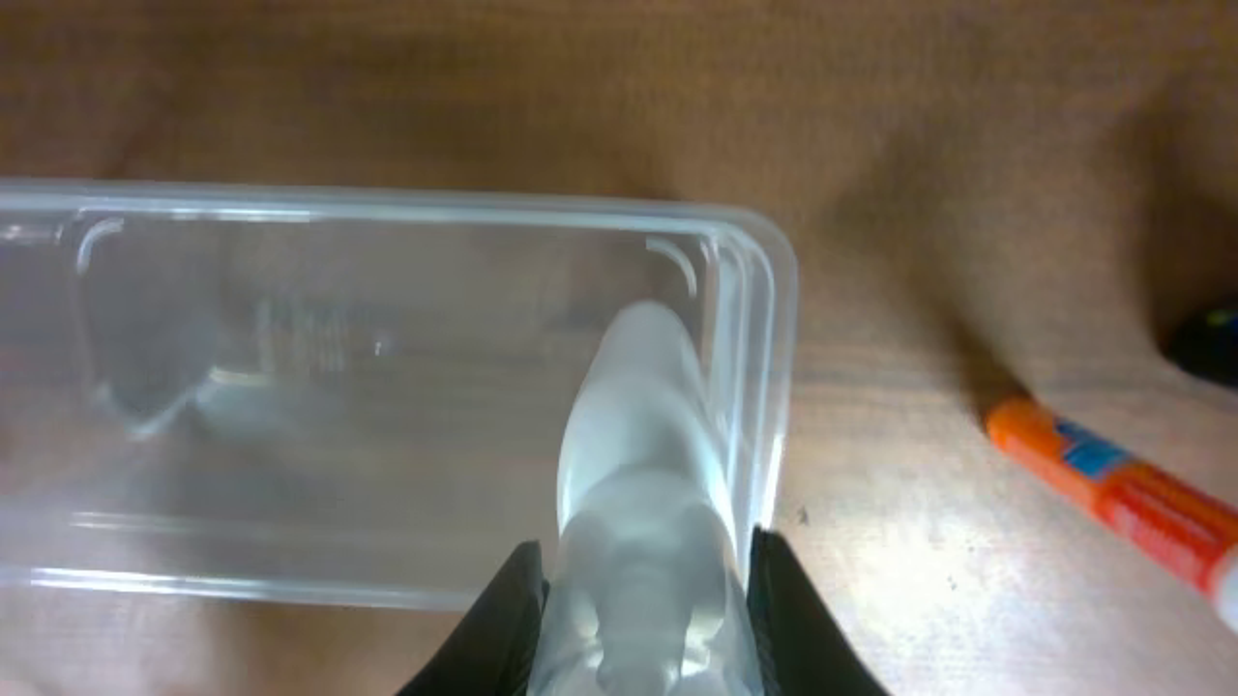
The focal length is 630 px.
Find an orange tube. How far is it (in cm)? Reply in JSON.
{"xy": [1157, 513], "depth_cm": 19.9}
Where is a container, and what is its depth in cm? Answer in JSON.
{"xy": [298, 354], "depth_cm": 29.3}
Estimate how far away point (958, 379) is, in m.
0.288
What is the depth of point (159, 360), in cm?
29.6
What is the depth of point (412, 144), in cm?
27.0
